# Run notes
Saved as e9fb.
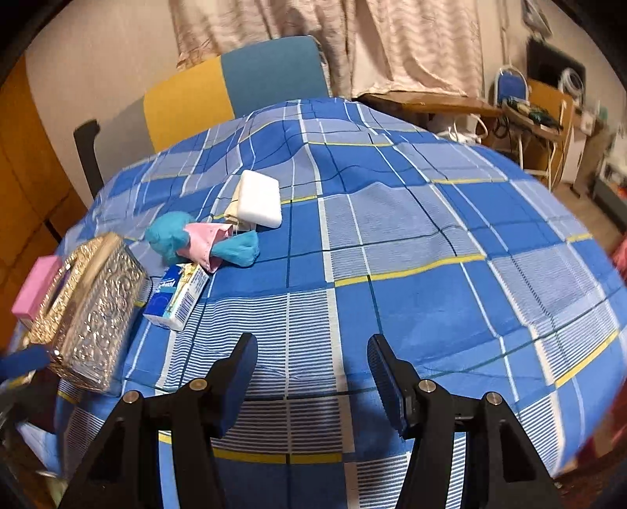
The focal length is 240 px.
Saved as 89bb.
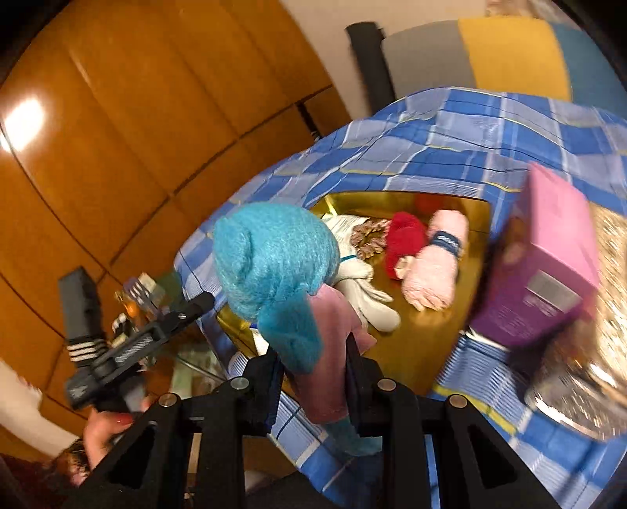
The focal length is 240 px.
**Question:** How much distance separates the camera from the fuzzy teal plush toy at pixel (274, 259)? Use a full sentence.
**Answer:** The estimated depth of the fuzzy teal plush toy at pixel (274, 259) from the camera is 9.5cm.

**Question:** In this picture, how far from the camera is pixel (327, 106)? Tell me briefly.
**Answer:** The camera is separated from pixel (327, 106) by 115.7cm.

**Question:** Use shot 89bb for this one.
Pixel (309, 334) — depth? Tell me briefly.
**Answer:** Pixel (309, 334) appears at a camera distance of 9.3cm.

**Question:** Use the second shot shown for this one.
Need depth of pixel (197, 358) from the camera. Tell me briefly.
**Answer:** The distance from the camera to pixel (197, 358) is 80.3cm.

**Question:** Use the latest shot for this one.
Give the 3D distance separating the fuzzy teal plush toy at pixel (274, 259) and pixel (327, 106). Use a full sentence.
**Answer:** The real-world distance between the fuzzy teal plush toy at pixel (274, 259) and pixel (327, 106) is approximately 144.2cm.

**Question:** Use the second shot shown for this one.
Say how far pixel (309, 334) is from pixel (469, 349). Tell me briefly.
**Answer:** Pixel (309, 334) and pixel (469, 349) sit about 17.5cm from each other.

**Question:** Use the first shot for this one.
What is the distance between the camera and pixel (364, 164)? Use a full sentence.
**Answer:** Relative to the camera, pixel (364, 164) sits at a depth of 36.2cm.

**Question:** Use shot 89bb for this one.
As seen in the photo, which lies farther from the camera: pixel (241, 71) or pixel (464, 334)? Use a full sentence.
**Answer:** Between pixel (241, 71) and pixel (464, 334), the greater distance from the camera belongs to pixel (241, 71).

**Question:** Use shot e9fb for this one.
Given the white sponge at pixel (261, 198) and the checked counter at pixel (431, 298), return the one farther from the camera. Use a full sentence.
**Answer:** Between the white sponge at pixel (261, 198) and the checked counter at pixel (431, 298), the object deeper in the scene is the white sponge.

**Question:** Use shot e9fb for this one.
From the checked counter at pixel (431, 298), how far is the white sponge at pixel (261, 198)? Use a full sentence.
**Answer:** The direct distance between the checked counter at pixel (431, 298) and the white sponge at pixel (261, 198) works out to 23.6cm.

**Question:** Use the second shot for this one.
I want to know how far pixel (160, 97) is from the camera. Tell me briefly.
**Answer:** Pixel (160, 97) sits 61.2cm from the camera.

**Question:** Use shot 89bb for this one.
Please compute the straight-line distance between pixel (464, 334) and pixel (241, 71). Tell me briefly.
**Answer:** distance from pixel (464, 334) to pixel (241, 71) is roughly 125.2cm

